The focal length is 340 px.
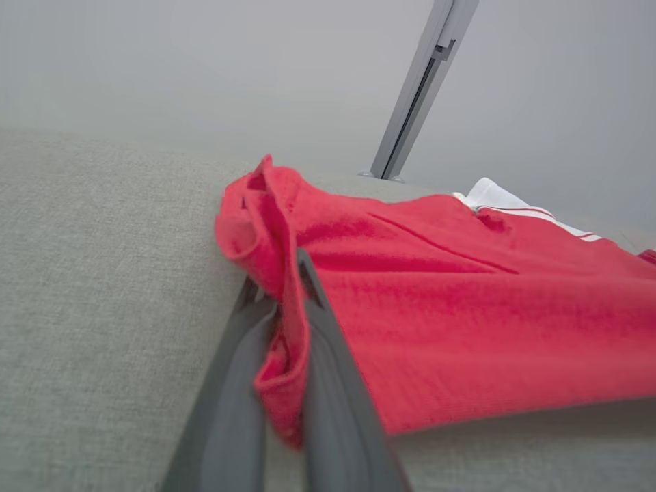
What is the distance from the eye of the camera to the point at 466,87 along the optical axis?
2.060ft

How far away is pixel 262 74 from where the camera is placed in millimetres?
565

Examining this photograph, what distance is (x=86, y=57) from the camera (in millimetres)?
512

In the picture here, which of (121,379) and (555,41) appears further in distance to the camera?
(555,41)

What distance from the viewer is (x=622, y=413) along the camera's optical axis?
0.204 meters

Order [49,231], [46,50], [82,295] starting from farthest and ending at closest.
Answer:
[46,50] → [49,231] → [82,295]

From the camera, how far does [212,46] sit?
20.80 inches

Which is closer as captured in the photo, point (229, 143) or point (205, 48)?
point (205, 48)

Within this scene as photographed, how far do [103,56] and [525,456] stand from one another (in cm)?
72.8

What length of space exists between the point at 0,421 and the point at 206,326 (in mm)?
91

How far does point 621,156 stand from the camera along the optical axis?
2.396 ft

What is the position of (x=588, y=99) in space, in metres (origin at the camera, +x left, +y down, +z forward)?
(-0.489, -0.276, 0.657)

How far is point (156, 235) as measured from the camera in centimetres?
21.5

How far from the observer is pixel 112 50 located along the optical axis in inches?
20.10

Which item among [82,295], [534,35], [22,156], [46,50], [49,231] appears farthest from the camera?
[534,35]

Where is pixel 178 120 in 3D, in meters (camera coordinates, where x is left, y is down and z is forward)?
(0.283, -0.238, 0.597)

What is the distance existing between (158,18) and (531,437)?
674mm

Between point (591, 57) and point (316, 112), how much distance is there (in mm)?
495

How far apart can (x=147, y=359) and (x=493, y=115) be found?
0.719 m

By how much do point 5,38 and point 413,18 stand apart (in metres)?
0.690

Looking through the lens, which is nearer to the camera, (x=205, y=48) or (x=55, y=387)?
(x=55, y=387)

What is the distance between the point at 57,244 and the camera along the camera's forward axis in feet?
0.615

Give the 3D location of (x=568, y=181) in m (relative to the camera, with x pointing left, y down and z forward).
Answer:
(-0.514, -0.140, 0.762)
